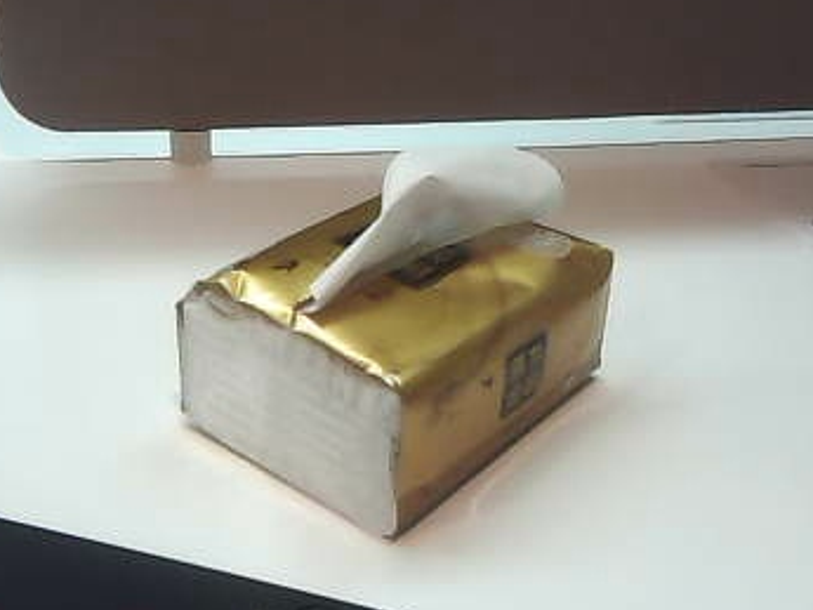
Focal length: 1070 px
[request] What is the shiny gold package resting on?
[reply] A white table
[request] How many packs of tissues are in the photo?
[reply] One
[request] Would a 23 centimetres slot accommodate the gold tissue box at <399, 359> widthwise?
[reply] yes
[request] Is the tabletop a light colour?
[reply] Yes, it is
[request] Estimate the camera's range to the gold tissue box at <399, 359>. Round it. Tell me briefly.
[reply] Estimated at 32 centimetres.
